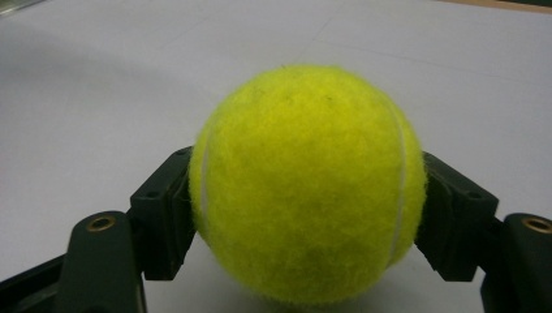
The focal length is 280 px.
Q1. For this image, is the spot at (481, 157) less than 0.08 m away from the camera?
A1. no

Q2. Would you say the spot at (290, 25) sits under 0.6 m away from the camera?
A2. yes

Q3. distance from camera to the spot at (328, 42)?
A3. approx. 0.256 m

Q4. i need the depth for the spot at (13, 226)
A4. approx. 0.134 m

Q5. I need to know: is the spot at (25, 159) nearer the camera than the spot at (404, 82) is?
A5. yes

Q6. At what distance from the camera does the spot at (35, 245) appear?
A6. approx. 0.127 m

